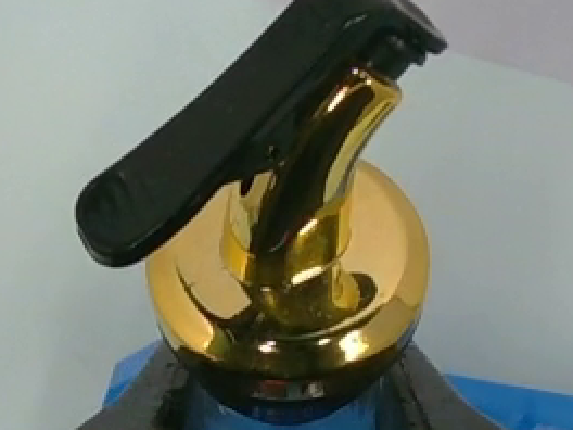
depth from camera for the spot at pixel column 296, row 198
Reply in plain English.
From the viewpoint of this photo, the spot at pixel column 296, row 198 is 99 mm away.
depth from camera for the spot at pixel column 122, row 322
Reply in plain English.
The spot at pixel column 122, row 322 appears at a camera distance of 394 mm.
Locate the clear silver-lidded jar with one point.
This image doesn't seem to have a clear silver-lidded jar in it.
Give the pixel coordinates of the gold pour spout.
column 289, row 261
